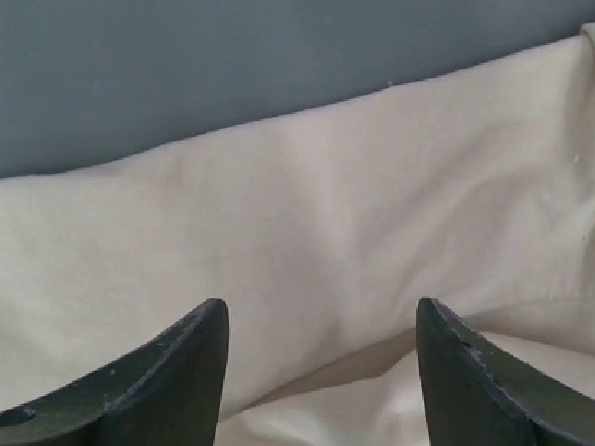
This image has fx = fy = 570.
From where the picture was taken, the spot at (46,381) is about 232mm away.
From where the picture was taken, the spot at (74,53) is about 231mm away.
From where the picture was taken, the spot at (85,66) is about 231mm away.
From where the picture was taken, the spot at (355,91) is about 226mm away.
From where the picture was taken, the spot at (369,346) is about 224mm away.
From where the picture was taken, the spot at (231,199) is about 225mm away.
